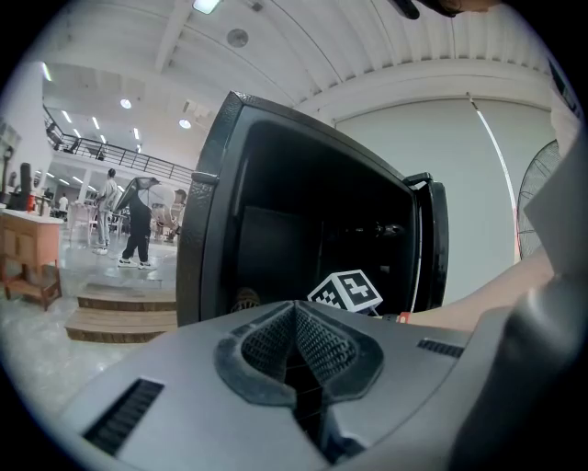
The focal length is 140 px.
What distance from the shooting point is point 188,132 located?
448.9 cm

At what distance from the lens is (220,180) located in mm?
103

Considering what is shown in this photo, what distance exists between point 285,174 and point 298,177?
0.02m

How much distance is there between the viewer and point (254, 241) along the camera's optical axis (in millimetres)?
422

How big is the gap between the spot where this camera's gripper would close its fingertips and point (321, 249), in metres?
0.41

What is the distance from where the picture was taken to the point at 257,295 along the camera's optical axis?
1.312 ft

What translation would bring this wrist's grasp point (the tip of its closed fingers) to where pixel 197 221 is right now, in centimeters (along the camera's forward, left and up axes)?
(-1.5, 8.3, 6.4)

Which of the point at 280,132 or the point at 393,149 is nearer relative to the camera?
the point at 280,132

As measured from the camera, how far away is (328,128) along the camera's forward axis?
0.15m

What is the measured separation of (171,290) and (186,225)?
201.4cm

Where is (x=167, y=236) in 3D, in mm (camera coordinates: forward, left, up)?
(4084, 4633, -91)

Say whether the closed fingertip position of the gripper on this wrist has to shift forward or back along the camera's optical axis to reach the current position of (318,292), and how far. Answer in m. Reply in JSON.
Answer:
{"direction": "forward", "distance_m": 0.086}

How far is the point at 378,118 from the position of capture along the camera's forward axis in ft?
4.12

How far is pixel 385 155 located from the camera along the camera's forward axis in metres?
1.21

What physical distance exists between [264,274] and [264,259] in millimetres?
48

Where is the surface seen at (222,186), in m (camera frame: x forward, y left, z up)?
(0.104, 0.058, 0.040)

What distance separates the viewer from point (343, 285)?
0.575 feet

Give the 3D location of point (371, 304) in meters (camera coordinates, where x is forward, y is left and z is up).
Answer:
(0.163, -0.105, -0.094)

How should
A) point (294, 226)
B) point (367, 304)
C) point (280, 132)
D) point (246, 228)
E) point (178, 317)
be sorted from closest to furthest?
point (178, 317), point (280, 132), point (367, 304), point (246, 228), point (294, 226)

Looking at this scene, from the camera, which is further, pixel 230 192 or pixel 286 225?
pixel 286 225

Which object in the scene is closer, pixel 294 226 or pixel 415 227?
pixel 415 227

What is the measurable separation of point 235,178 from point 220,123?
5.9cm

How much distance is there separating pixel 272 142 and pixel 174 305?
68.23 inches

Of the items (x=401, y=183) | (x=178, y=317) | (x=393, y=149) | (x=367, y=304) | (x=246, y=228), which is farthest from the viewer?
(x=393, y=149)

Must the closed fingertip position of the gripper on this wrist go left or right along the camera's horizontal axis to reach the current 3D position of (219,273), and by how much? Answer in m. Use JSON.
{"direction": "left", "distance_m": 0.068}

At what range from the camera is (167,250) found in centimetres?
299.6

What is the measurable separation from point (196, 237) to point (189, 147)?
7.73 meters
